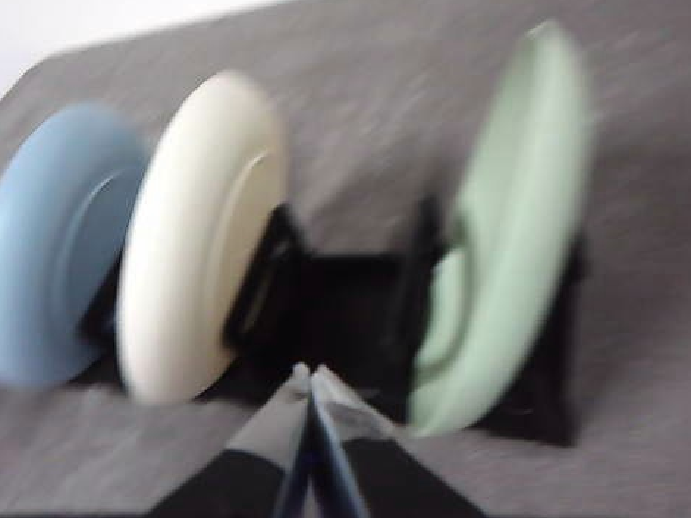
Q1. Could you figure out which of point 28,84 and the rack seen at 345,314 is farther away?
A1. point 28,84

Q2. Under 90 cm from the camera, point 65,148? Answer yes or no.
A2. yes

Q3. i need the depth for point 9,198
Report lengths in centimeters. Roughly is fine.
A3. 37 cm

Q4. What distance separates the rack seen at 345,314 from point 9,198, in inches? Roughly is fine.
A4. 9 in

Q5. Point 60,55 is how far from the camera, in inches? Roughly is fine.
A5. 39 in

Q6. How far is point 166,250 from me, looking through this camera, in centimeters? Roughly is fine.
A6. 30 cm

